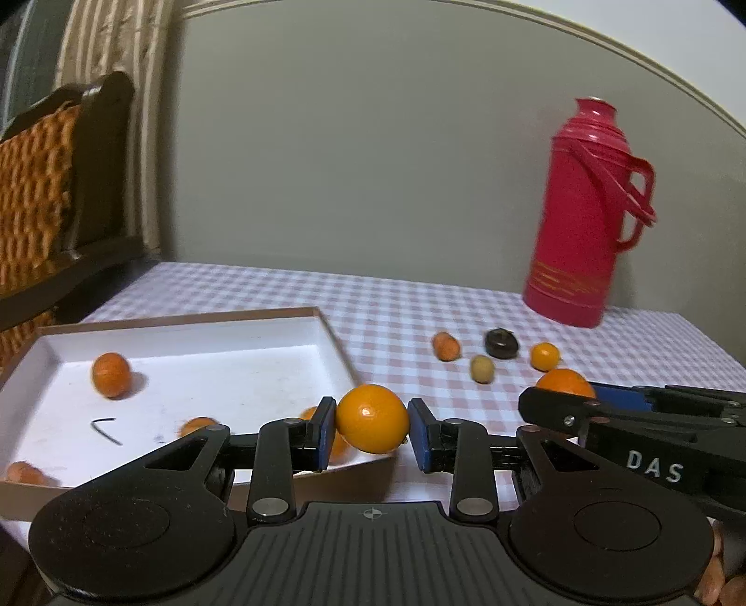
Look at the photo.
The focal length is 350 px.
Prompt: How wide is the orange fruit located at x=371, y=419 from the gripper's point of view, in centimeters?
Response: Approximately 3.1 cm.

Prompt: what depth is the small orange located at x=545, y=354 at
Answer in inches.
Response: About 14.0 in.

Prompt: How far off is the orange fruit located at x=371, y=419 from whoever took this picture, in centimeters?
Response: It's about 13.5 cm away.

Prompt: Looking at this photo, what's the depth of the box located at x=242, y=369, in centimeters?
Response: Roughly 31.8 cm.

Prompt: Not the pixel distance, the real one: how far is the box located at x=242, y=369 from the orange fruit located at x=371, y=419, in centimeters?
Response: 22.2 cm or so.

